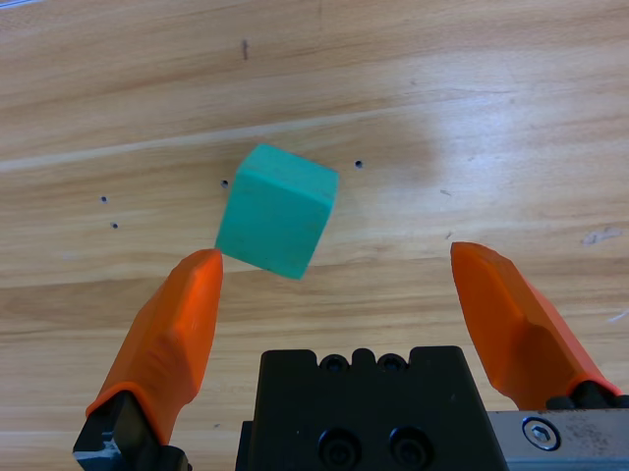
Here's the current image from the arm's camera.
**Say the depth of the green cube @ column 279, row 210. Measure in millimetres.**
154mm

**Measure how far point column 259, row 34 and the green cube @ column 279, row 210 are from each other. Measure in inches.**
3.0in

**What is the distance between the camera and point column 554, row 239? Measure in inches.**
7.5in

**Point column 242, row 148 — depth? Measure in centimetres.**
18.5cm

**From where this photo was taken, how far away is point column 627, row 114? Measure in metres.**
0.160m

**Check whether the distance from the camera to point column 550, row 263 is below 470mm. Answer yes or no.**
Yes

